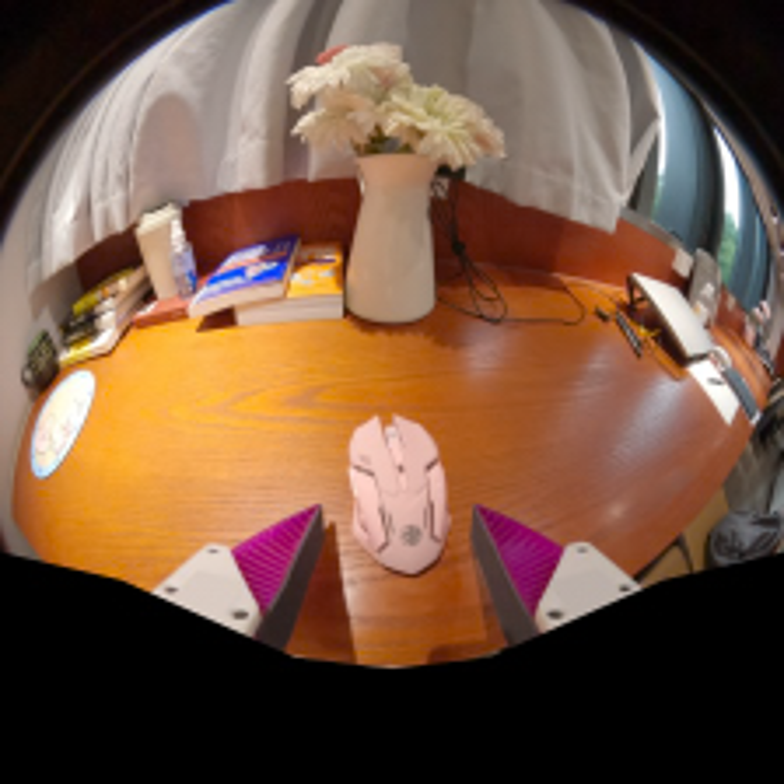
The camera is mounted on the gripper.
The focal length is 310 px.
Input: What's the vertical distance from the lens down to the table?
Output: 21.6 cm.
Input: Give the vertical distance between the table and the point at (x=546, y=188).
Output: 20.6 cm.
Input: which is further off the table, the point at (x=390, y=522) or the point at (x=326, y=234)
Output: The point at (x=326, y=234).
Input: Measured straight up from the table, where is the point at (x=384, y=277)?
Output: 6.4 cm.
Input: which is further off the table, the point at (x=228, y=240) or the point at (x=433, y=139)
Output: The point at (x=433, y=139).
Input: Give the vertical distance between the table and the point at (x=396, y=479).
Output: 4.0 cm.
